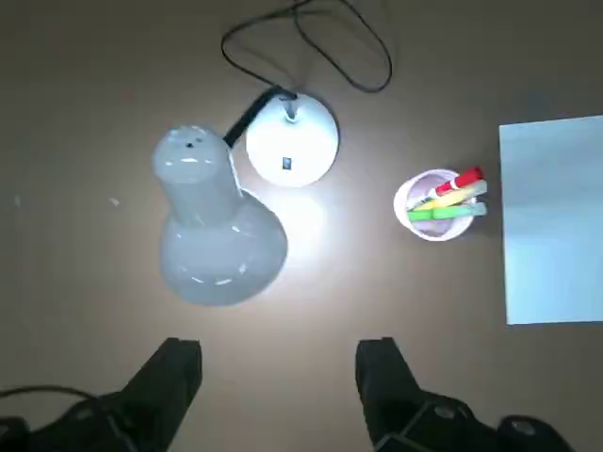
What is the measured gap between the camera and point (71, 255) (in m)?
0.607

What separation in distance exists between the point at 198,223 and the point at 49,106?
0.510 metres

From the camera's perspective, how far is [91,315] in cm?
61.2

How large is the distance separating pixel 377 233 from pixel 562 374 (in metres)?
0.351

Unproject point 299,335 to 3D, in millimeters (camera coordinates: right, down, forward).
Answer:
(-8, 169, 580)

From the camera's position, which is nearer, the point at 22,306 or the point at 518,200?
the point at 518,200

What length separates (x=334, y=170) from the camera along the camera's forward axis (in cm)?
55.5

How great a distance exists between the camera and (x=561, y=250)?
1.742ft

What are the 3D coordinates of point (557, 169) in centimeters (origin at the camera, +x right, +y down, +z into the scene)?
(36.5, -8.8, 52.2)

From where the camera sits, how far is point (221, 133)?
567mm

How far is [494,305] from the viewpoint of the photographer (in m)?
0.547

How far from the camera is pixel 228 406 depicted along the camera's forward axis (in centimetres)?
60.1

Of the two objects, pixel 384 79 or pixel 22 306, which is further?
pixel 22 306

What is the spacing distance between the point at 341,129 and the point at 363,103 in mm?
50

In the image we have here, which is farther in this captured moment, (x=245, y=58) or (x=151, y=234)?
(x=151, y=234)

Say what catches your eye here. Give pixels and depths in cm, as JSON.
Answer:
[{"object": "glowing lamp", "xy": [226, 227], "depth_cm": 27.3}, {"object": "pen cup", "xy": [434, 203], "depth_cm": 48.4}]

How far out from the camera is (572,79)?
0.512 meters

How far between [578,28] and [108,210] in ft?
2.466
